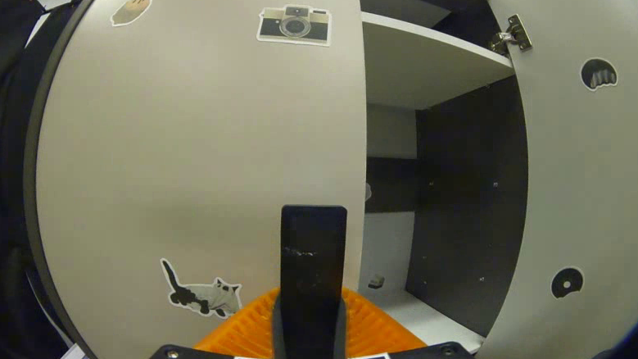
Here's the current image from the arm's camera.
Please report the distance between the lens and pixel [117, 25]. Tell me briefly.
Pixel [117, 25] is at a depth of 12.9 cm.
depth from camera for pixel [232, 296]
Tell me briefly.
The z-distance from the camera to pixel [232, 296] is 14.7 cm.
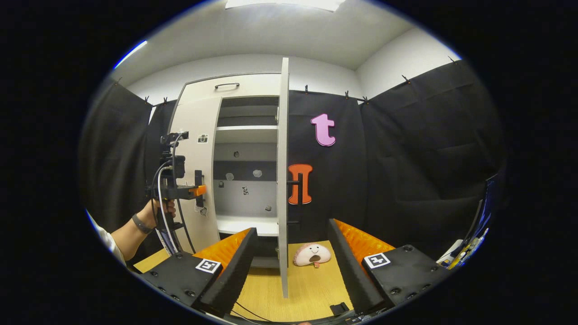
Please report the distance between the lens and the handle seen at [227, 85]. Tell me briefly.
The handle seen at [227, 85] is at a depth of 39.3 cm.
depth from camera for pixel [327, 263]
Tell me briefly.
The z-distance from the camera to pixel [327, 263] is 52.7 cm.
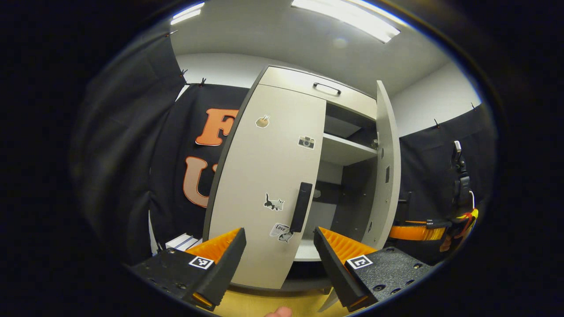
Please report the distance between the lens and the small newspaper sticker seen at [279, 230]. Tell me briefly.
The small newspaper sticker seen at [279, 230] is at a depth of 34.3 cm.
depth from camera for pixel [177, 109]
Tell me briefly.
The z-distance from the camera to pixel [177, 109] is 75.2 cm.
